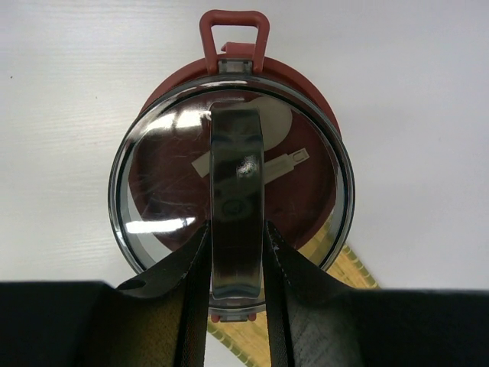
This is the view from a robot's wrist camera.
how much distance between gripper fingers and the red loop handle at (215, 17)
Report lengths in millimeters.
about 112 mm

